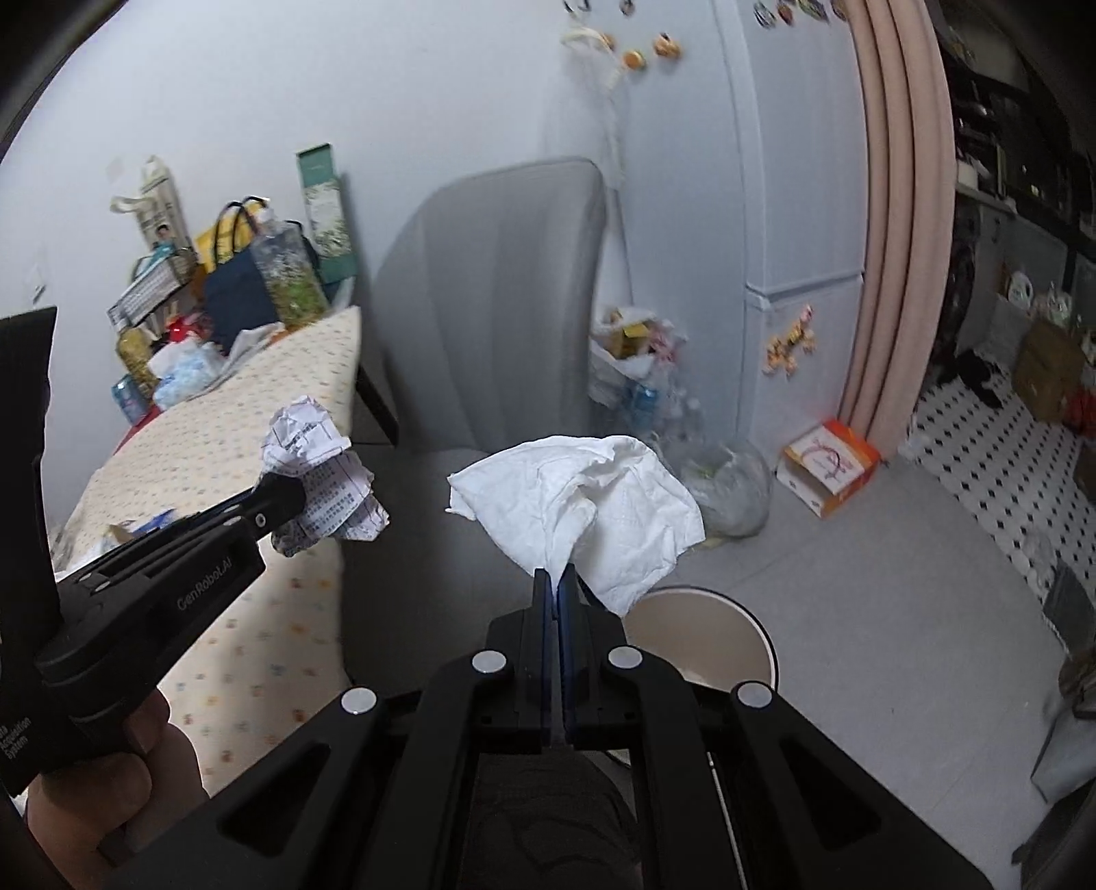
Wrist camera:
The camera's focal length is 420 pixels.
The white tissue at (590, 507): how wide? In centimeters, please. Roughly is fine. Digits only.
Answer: 8
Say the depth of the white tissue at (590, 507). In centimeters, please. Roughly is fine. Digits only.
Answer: 14
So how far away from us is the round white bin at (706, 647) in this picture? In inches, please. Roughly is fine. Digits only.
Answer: 22
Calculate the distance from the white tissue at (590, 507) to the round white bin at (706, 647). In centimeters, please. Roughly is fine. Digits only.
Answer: 55
